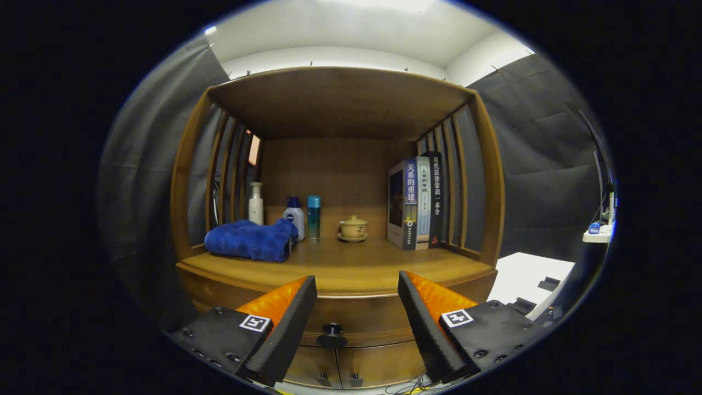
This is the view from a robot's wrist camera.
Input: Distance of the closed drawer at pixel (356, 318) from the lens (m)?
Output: 0.200
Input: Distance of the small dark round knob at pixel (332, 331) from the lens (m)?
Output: 0.193
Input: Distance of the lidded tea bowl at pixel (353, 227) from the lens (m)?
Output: 0.480
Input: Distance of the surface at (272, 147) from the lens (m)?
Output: 0.538
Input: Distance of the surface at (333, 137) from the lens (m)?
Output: 0.555
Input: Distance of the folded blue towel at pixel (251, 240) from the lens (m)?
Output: 0.269
